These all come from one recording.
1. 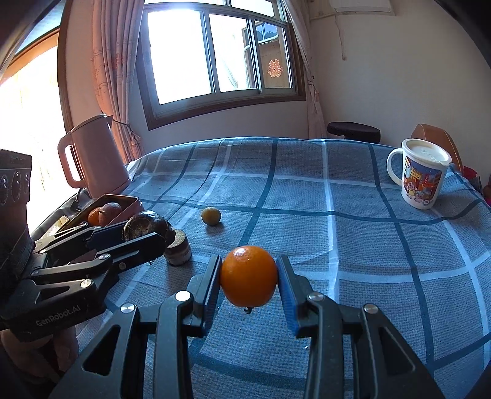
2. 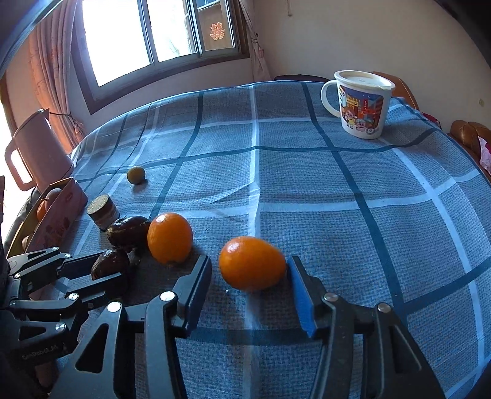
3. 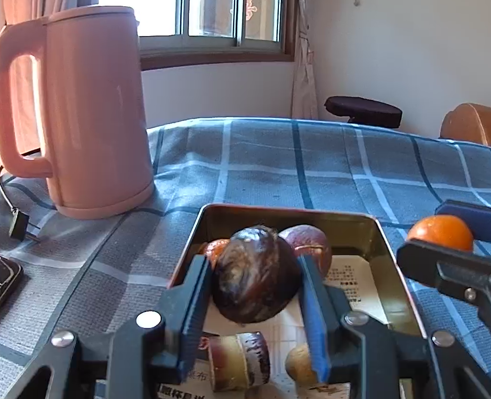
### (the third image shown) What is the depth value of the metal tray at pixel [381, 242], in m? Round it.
From where the picture was taken, the metal tray at pixel [381, 242] is about 0.21 meters away.

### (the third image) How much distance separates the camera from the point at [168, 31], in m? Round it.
The camera is separated from the point at [168, 31] by 1.26 meters.

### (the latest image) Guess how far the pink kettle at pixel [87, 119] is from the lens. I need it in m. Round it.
The z-distance from the camera to the pink kettle at pixel [87, 119] is 0.27 meters.

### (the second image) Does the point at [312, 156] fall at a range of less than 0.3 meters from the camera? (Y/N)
Y

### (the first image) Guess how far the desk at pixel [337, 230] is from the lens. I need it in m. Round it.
Looking through the camera, the desk at pixel [337, 230] is about 0.21 meters away.

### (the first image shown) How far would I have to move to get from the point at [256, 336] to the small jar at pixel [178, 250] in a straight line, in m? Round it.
Measured point to point, the point at [256, 336] and the small jar at pixel [178, 250] are 0.12 meters apart.

